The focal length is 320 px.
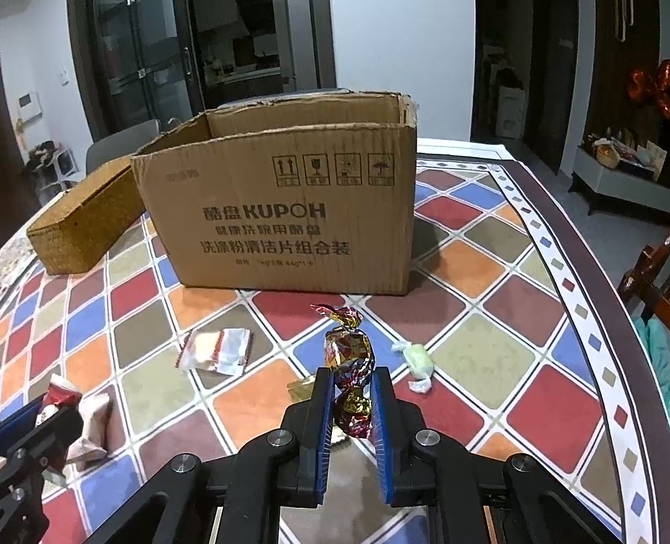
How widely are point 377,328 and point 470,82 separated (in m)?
1.320

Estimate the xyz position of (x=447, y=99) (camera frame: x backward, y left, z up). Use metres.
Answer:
(-1.175, -0.475, 0.755)

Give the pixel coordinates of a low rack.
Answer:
[50,160]

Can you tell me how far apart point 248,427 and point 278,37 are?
5.599ft

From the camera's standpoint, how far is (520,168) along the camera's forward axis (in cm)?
48.9

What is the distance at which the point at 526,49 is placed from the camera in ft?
7.336

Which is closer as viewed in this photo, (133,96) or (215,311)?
(215,311)

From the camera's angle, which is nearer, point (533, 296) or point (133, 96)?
point (533, 296)

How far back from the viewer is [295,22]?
1162mm

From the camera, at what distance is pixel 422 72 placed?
1117 millimetres

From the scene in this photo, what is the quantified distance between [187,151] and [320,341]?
7.05 inches

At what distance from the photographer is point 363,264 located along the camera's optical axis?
0.840ft

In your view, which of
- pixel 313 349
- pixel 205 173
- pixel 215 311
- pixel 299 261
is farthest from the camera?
pixel 215 311

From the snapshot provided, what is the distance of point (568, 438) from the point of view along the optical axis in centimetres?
15.4

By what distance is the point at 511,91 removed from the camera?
2.536 meters

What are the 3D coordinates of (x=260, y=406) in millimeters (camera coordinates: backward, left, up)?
(-208, 54, -95)

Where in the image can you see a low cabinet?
[621,183]

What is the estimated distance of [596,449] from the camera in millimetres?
140

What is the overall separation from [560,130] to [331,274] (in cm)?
288.3
